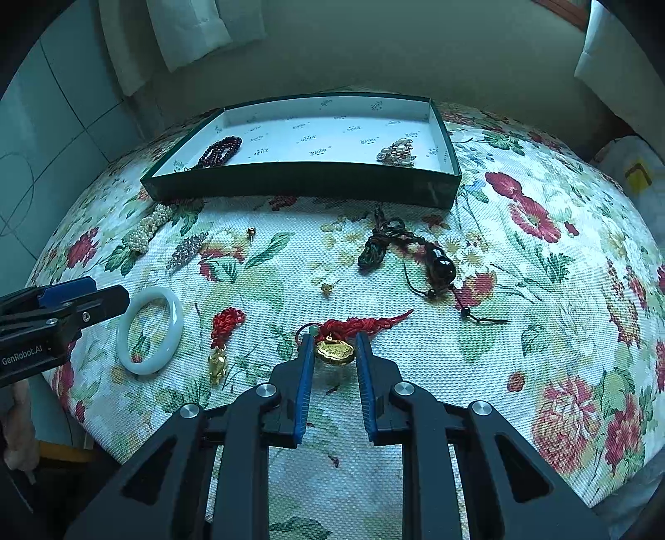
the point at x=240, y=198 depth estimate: 22.3cm
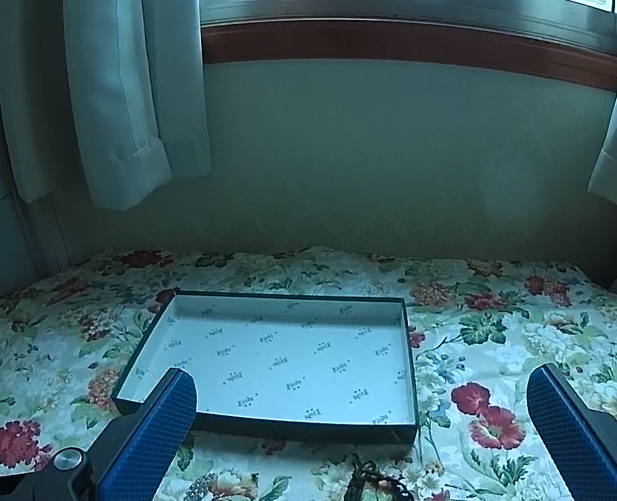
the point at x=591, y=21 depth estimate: 61.6cm
